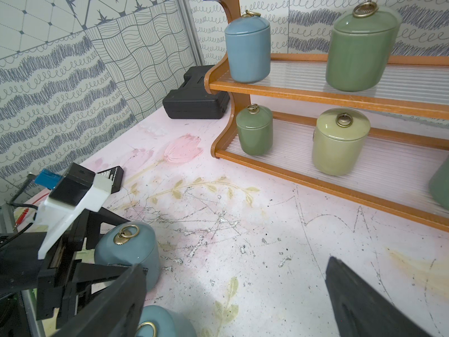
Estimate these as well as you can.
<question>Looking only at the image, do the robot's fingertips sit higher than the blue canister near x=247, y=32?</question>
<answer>No.</answer>
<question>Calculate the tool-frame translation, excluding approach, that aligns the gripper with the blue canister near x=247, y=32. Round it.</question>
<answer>Shift 1 in right and 5 in up.</answer>
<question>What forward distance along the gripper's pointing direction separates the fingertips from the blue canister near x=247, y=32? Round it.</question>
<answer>About 11 in, forward only.</answer>
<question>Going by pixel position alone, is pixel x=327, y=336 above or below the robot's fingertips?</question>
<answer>In the image, pixel x=327, y=336 is below the robot's fingertips.</answer>
